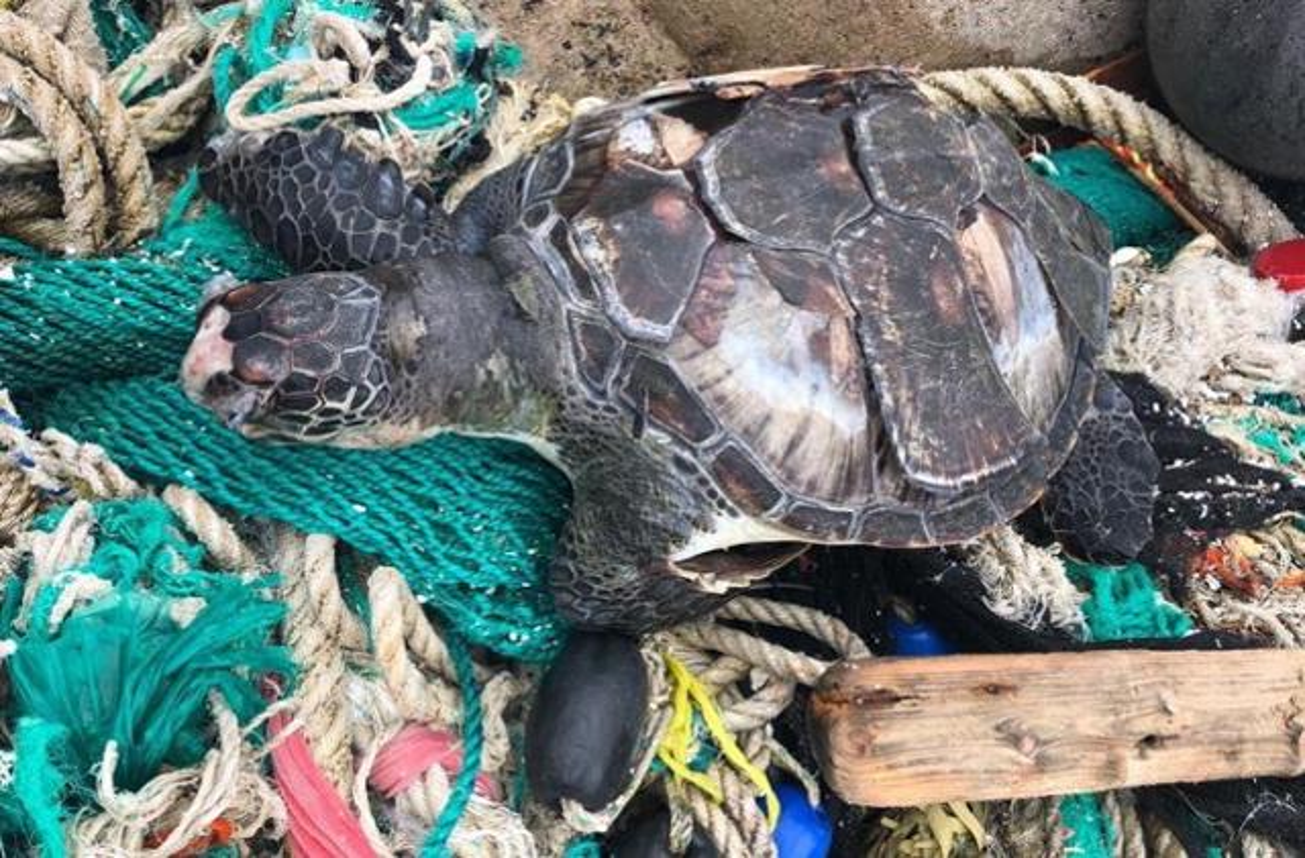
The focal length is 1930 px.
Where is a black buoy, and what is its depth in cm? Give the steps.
Position in the image: (588, 720)
Edge pixels: (555, 806), (612, 634)
Apparent span = sqrt((612 - 555)^2 + (806 - 634)^2) = 181 px
True span: about 12.8 cm
Distance from the camera = focal length * true span / apparent span = 1930 * 12.8 / 181 = 136.5 cm
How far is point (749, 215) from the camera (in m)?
1.358
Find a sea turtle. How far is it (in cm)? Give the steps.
Position in the image: (706, 331)
Edge pixels: (217, 290), (1098, 363)
Apparent span = sqrt((1098 - 217)^2 + (363 - 290)^2) = 884 px
True span: about 63.1 cm
Distance from the camera = focal length * true span / apparent span = 1930 * 63.1 / 884 = 137.8 cm
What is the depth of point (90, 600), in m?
1.274
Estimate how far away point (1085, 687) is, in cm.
137.7
